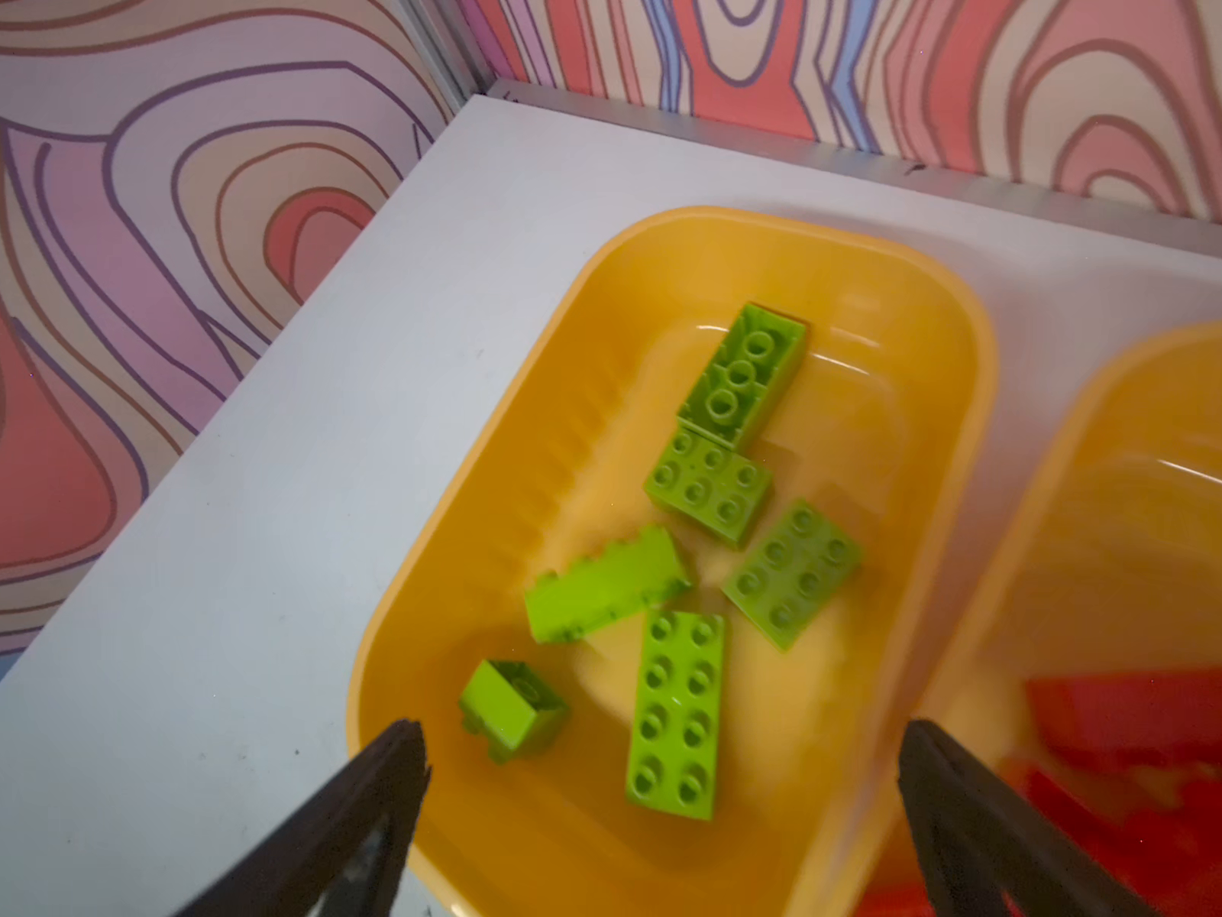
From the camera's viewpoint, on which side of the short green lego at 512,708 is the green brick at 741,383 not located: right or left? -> Left.
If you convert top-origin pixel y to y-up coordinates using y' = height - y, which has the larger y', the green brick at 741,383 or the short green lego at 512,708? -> The green brick.
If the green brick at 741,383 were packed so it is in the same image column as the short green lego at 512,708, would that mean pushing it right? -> No.
